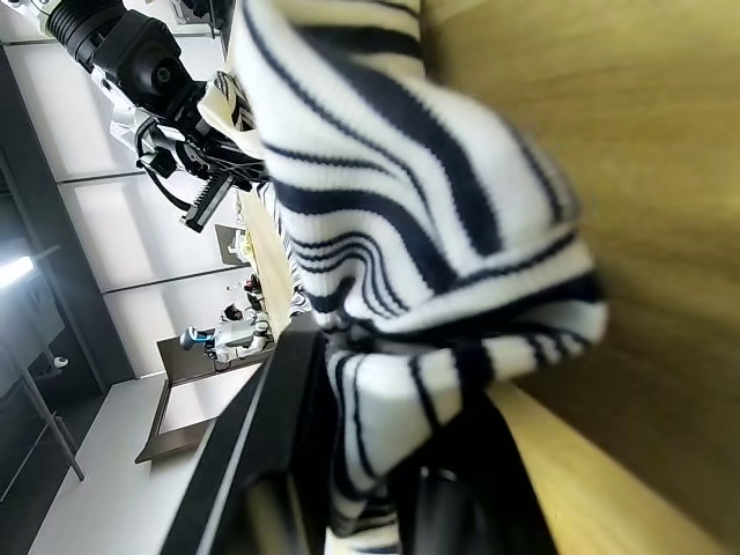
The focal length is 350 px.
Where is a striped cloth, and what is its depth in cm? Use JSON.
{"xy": [399, 211], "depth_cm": 6.1}
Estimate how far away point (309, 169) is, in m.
0.063
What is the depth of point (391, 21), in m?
0.071
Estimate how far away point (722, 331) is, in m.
0.047
